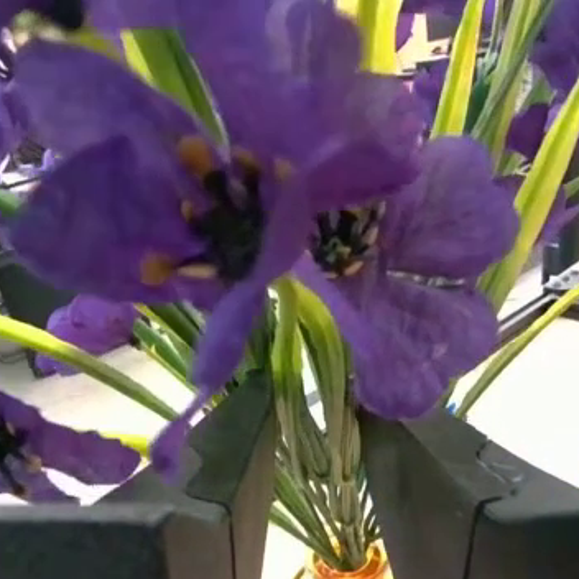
range to the purple flower seen at column 91, row 321 (cm) ... 12.4
horizontal and vertical gripper correction for the purple flower seen at column 91, row 321 (cm; count right and down as positive) ... [-5.2, -0.9]
